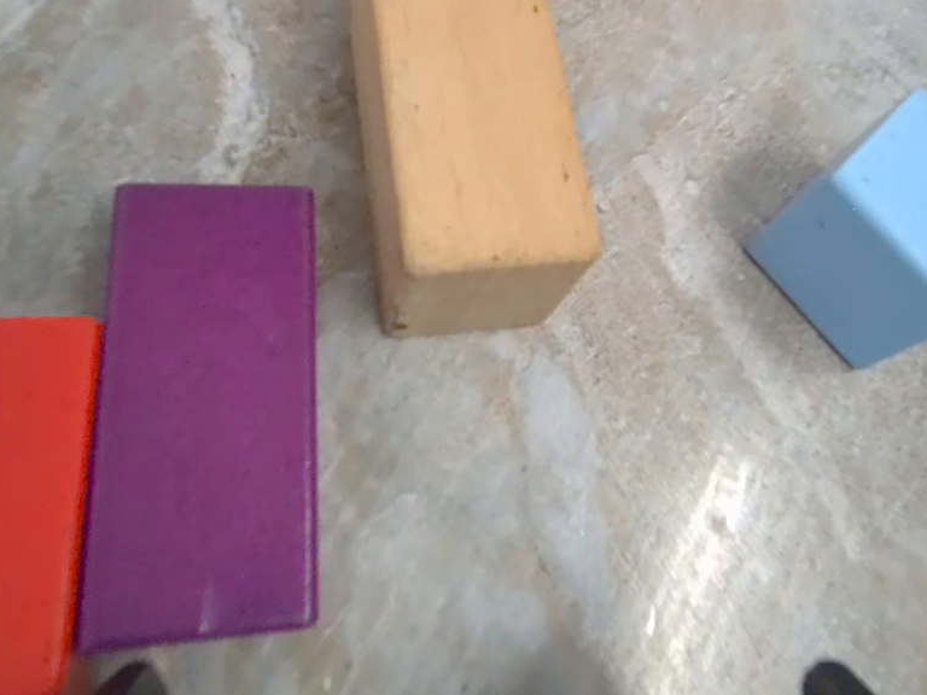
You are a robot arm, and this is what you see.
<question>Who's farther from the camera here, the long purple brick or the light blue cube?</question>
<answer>light blue cube</answer>
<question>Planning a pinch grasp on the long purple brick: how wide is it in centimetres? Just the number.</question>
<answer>2.8</answer>
